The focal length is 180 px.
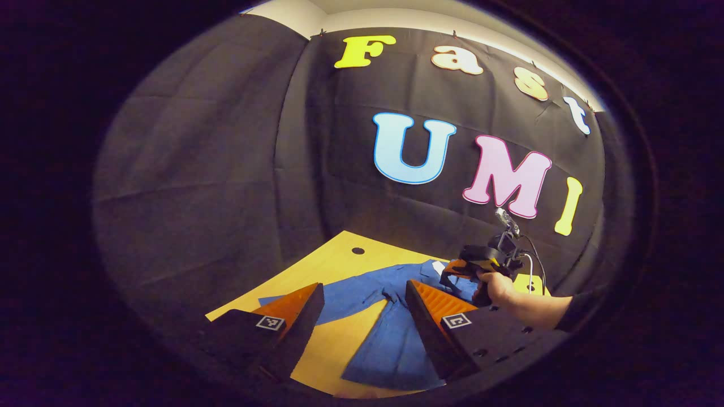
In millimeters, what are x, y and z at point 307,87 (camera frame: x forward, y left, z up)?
(631, 244, 626)

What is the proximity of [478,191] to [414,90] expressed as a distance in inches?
21.09

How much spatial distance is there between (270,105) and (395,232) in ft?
2.848

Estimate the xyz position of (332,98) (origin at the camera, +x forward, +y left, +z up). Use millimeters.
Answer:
(637, 121, 536)

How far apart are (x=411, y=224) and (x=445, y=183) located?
241mm

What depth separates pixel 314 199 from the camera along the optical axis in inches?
32.04

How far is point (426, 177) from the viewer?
672 millimetres

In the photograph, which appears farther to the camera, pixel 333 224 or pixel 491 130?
pixel 333 224

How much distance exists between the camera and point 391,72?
21.67 inches

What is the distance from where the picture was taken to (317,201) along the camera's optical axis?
2.729 feet

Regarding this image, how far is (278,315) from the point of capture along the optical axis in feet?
0.262

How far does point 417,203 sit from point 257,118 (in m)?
0.798

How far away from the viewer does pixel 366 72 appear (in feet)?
1.868

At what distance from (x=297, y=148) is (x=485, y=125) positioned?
814mm

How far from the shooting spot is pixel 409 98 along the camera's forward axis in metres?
0.584

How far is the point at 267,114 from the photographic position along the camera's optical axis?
2.050 feet

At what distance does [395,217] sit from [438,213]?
0.184m

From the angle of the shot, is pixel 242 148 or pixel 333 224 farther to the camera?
pixel 333 224

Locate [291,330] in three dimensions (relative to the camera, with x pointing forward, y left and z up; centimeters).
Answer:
(6.8, 3.6, -7.2)

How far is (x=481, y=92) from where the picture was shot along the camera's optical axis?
48.3cm
